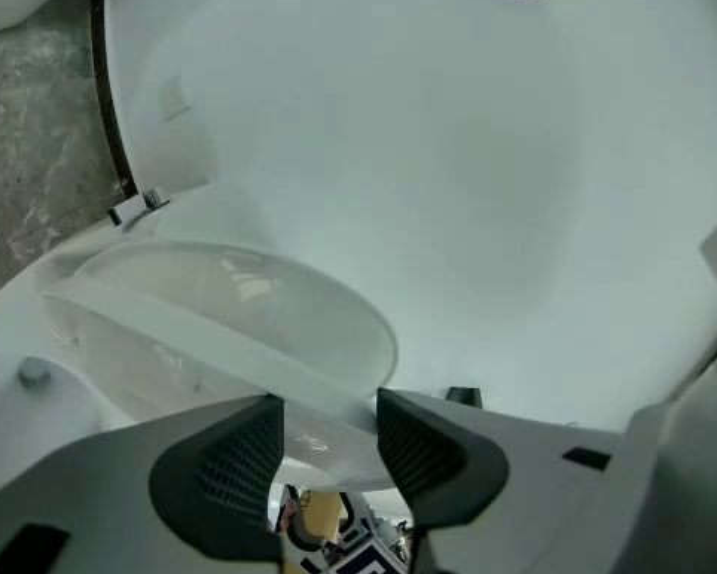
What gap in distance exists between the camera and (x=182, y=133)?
14.10 inches

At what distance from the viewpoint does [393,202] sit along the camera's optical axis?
403 mm

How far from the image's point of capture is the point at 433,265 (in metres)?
0.459

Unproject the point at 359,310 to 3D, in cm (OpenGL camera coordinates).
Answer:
(0.1, -2.0, -19.8)

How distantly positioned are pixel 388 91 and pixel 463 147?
0.502 ft

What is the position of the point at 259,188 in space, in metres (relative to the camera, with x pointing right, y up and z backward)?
(-0.204, 0.210, -0.420)

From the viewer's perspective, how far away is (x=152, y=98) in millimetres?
306

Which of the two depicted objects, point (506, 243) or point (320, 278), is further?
point (506, 243)

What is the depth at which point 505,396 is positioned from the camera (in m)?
0.662

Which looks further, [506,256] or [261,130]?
[506,256]

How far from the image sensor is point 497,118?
0.956ft

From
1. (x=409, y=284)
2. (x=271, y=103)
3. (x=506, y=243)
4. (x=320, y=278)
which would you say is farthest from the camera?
(x=409, y=284)

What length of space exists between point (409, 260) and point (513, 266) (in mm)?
219

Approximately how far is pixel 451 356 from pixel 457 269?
10.55 inches

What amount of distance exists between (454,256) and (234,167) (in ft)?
1.621

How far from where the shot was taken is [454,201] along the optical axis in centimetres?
38.3

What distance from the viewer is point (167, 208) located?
0.172m

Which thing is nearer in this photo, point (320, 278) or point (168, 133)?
point (320, 278)

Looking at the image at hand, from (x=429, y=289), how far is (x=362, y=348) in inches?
12.32

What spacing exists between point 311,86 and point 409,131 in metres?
0.186

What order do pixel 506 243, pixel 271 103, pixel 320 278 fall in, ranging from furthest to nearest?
pixel 506 243 → pixel 271 103 → pixel 320 278

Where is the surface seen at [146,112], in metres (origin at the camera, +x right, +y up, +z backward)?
(-0.513, 0.442, -0.323)

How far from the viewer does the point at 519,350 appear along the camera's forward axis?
54.6cm
